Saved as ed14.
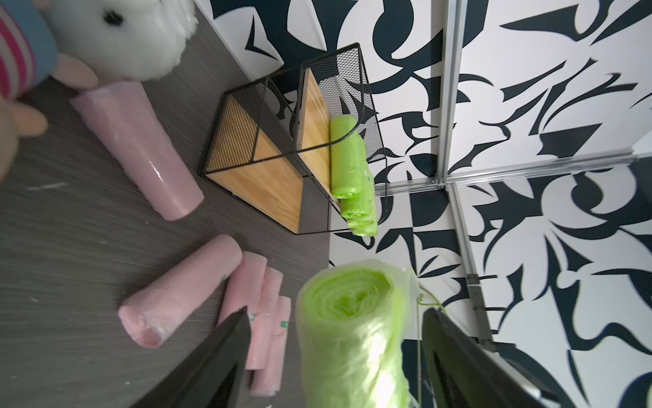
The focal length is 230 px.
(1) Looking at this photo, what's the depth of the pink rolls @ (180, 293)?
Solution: around 24.8 cm
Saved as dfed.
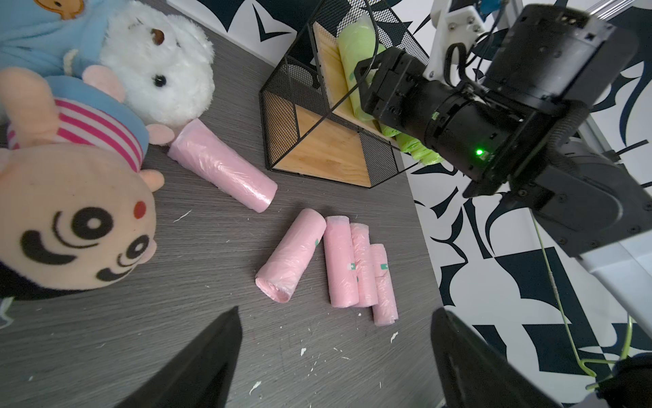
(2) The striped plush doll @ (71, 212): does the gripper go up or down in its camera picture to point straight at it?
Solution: up
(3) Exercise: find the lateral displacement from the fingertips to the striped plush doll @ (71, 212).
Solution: left by 16.9 cm
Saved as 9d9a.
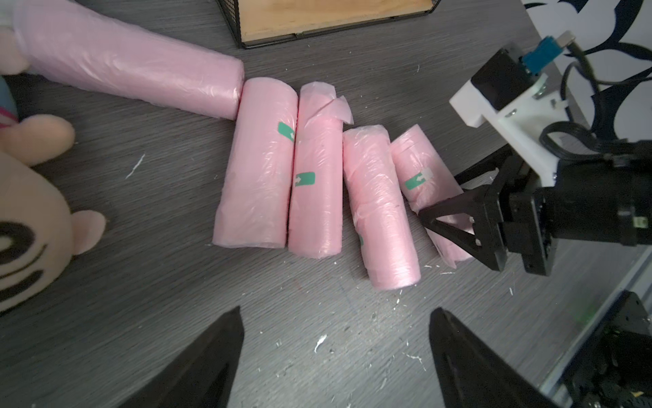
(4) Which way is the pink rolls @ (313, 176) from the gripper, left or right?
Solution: left
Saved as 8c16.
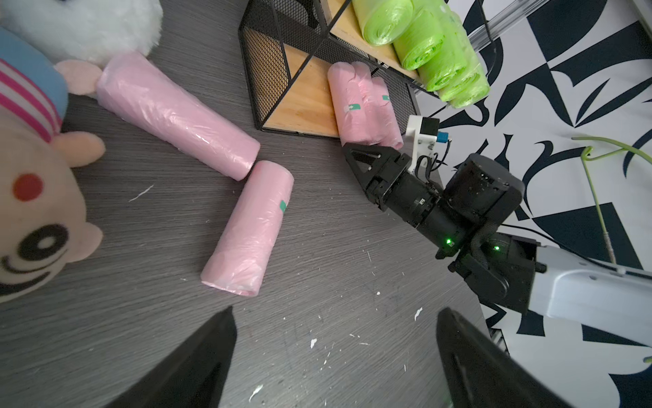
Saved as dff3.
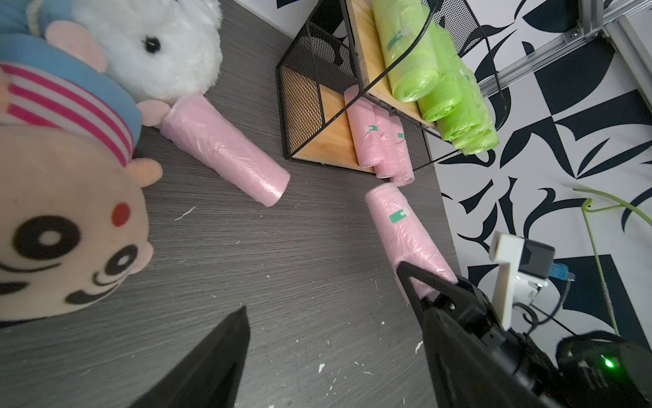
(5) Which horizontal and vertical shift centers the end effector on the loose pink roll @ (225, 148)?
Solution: left by 11.3 cm; up by 2.1 cm
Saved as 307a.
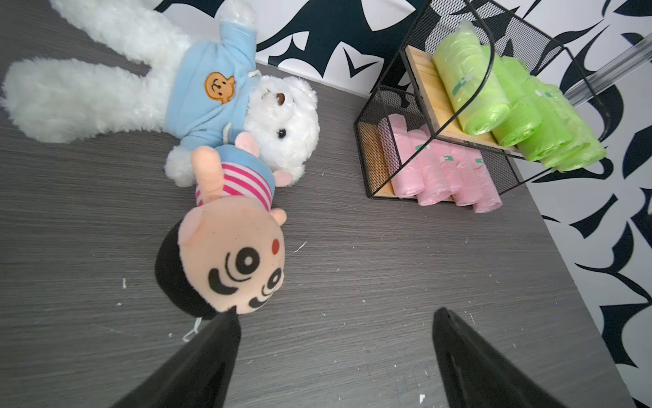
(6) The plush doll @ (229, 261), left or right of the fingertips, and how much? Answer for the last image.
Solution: left by 8.2 cm
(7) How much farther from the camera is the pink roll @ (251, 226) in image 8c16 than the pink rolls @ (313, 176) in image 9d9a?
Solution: 4.0 cm
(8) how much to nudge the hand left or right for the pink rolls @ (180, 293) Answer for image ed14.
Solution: left by 16.5 cm
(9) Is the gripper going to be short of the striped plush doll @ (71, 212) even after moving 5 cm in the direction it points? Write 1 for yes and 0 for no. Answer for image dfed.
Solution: 1
